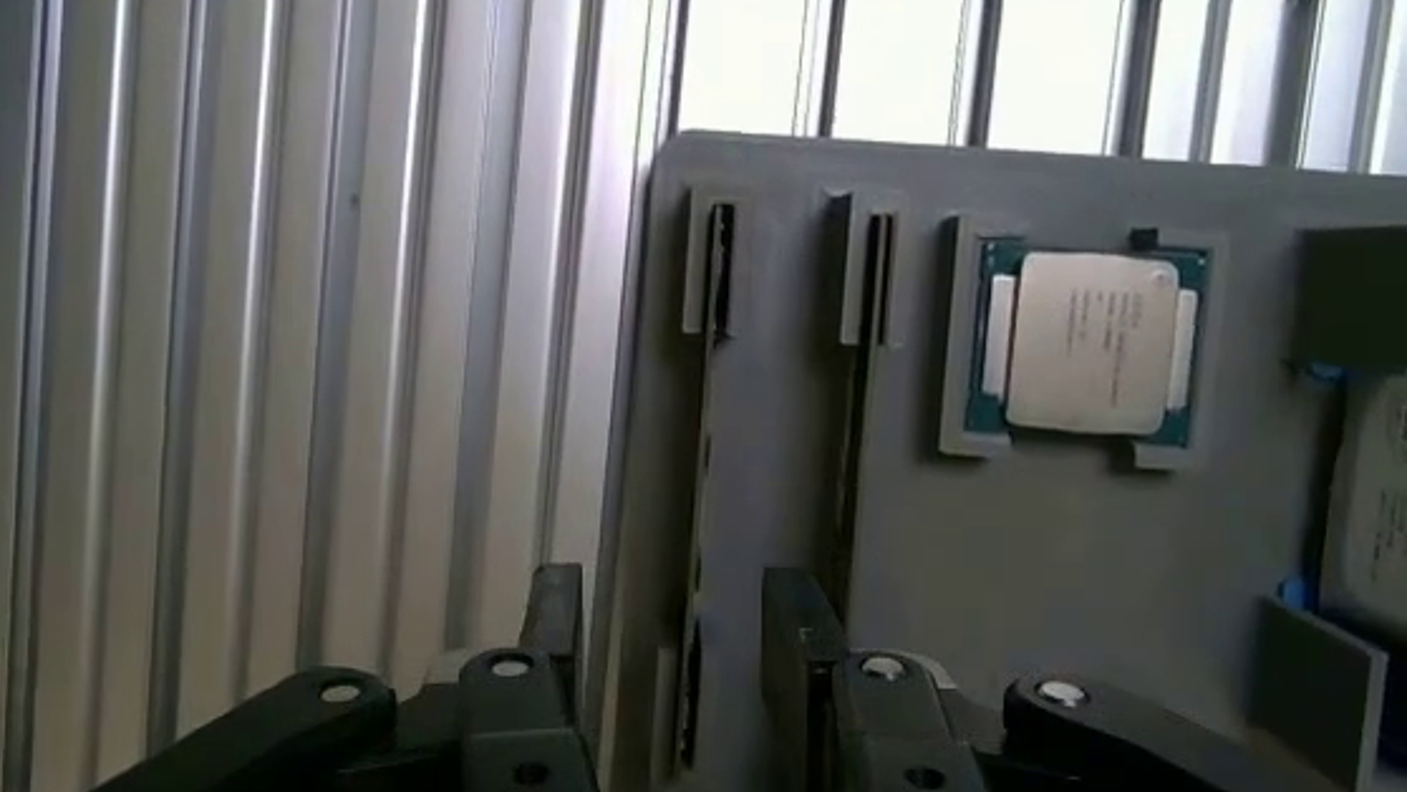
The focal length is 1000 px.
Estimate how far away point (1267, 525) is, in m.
0.246
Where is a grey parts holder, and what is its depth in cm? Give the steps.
Pixel: (793, 377)
Edges: (626, 463), (1313, 507)
Size in the image = √((1313 − 626)² + (507 − 463)²) = 688 px
Actual size ≈ 17.2 cm
Distance from the camera = focal length × actual size ÷ size in the image = 1000 × 17.2 ÷ 688 = 25.0 cm
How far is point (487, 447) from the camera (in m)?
0.259
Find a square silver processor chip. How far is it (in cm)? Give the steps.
Pixel: (1095, 314)
Edges: (1084, 433), (1101, 255)
Size in the image = √((1101 − 1084)² + (433 − 255)²) = 179 px
Actual size ≈ 4.2 cm
Distance from the camera = focal length × actual size ÷ size in the image = 1000 × 4.2 ÷ 179 = 23.5 cm
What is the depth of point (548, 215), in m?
0.255
